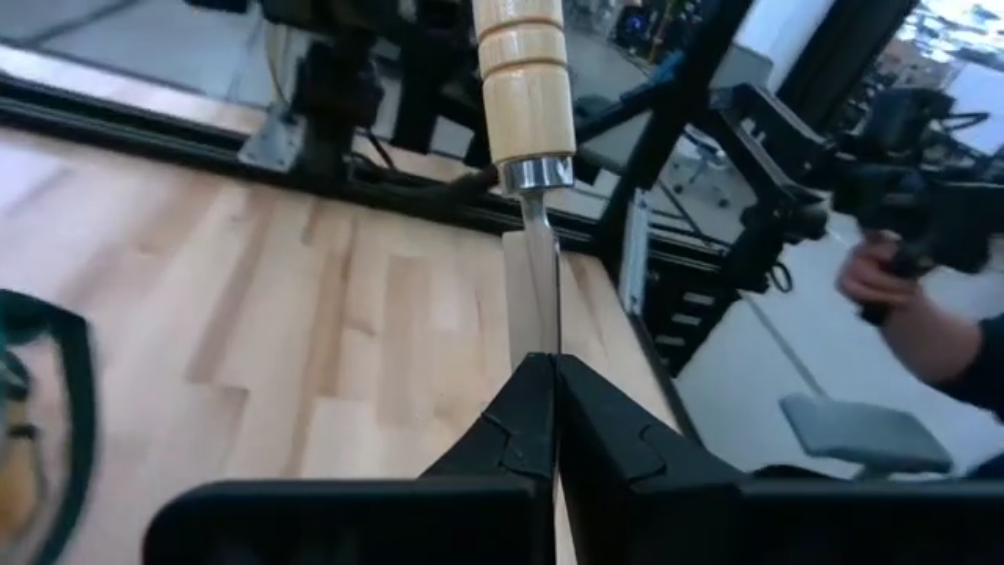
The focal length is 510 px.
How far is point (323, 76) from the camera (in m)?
0.490
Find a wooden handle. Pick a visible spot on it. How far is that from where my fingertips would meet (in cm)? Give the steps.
Where the fingertips would meet: pixel (553, 376), depth ≈ 11.0 cm
Wooden handle: pixel (518, 24), depth ≈ 10.3 cm
Forward = object depth - fingertip depth = 10.3 - 11.0 = -0.7 cm
Right of the fingertips ≈ -0.8 cm
Down from the fingertips ≈ -7.3 cm
Total distance = √(forward² + right² + down²) = √((-0.7)² + (-0.8)² + (-7.3)²) = 7.4 cm
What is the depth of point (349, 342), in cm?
41.4
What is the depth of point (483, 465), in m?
0.061
